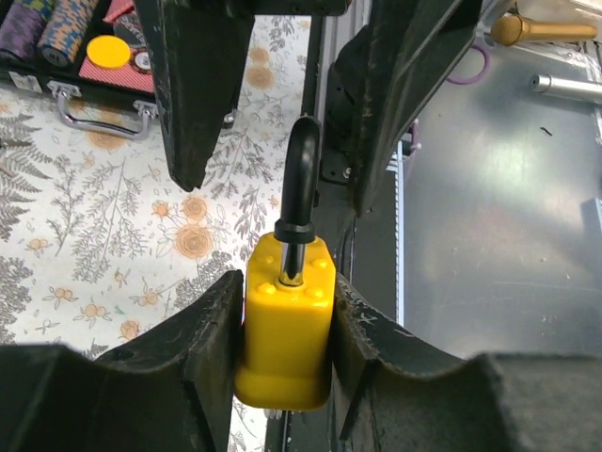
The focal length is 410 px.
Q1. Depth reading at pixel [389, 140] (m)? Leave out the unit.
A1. 0.115

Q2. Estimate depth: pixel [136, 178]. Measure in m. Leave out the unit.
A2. 0.471

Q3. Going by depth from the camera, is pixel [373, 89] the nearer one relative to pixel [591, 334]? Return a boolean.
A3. true

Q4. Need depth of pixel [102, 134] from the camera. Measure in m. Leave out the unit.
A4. 0.480

